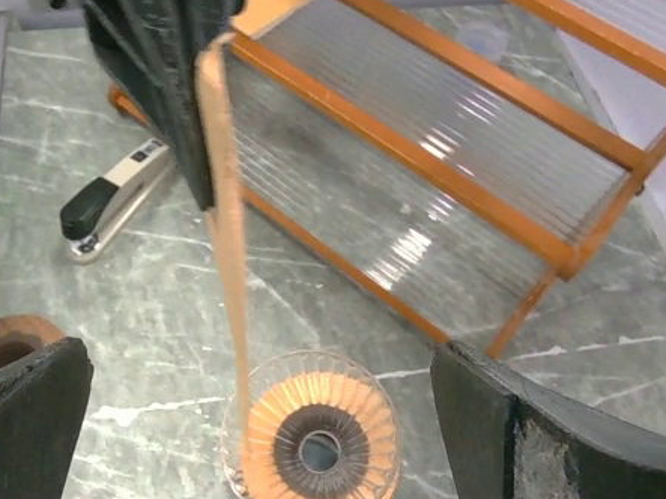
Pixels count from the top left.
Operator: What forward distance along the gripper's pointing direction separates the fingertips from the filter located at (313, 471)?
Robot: 0.060 m
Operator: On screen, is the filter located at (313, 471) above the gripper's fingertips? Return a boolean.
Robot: false
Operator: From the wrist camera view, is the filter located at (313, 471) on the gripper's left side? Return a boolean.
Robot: false
